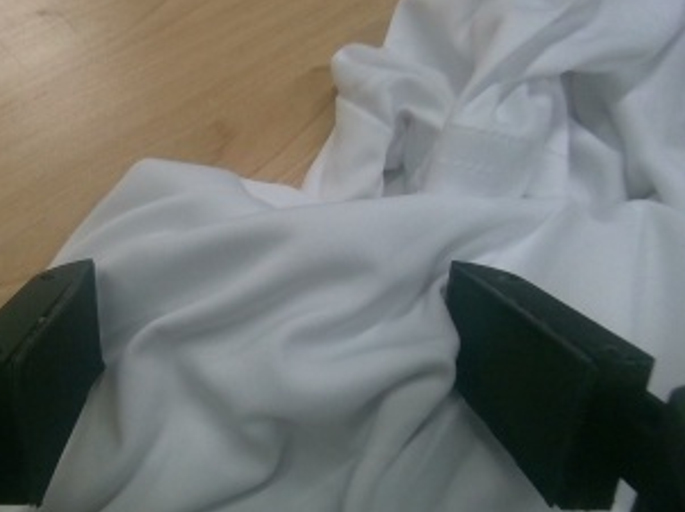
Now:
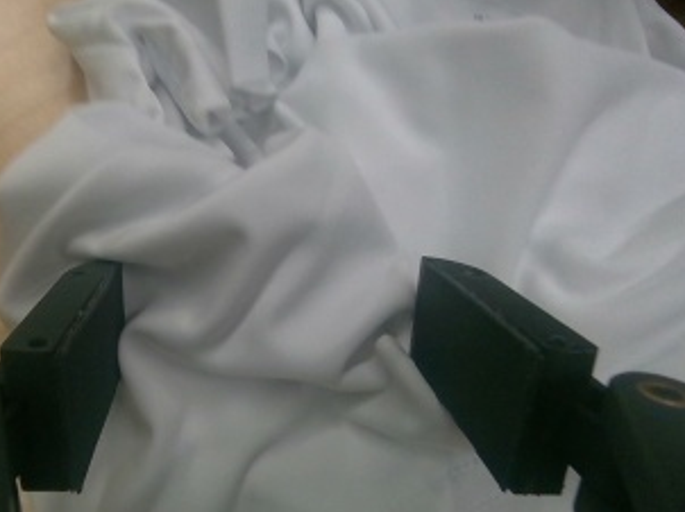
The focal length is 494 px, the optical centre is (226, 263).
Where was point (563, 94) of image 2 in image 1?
out of view
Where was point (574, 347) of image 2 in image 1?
on the gripper
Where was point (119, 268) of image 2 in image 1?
on the gripper
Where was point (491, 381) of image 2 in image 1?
on the gripper
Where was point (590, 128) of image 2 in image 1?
out of view
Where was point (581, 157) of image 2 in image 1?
out of view
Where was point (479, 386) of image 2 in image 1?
on the gripper
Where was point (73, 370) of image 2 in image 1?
on the gripper
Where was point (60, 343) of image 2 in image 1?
on the gripper
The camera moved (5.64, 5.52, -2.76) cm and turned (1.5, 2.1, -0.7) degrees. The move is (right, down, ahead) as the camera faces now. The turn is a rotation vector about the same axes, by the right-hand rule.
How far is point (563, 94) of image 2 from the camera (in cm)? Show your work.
Match in image 1: out of view, so can't triangulate
Depth ≈ 12.8 cm
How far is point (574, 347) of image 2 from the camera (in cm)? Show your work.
Match in image 1: it moves with the camera, so can't triangulate
Depth ≈ 6.5 cm
